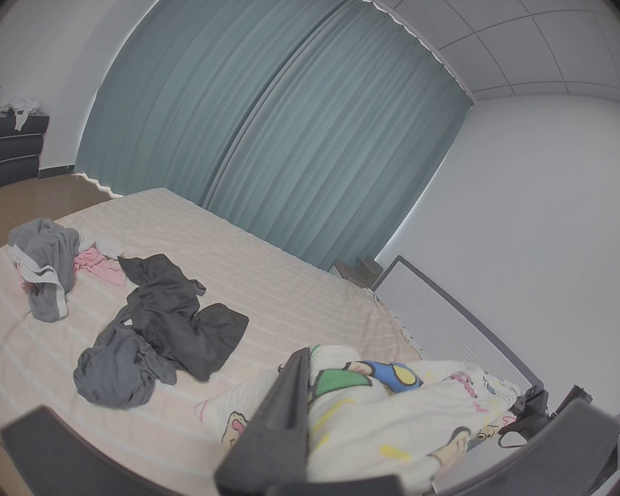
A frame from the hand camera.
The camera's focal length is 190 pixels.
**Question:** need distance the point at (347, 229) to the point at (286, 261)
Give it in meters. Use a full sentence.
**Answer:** The point at (347, 229) and the point at (286, 261) sit about 0.803 meters from each other.

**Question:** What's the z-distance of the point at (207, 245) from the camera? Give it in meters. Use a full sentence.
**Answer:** The point at (207, 245) sits 0.896 meters from the camera.

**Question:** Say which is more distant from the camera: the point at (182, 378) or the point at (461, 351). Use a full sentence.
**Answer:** Checking the point at (182, 378) against the point at (461, 351), the farther from the camera turns out to be the point at (461, 351).

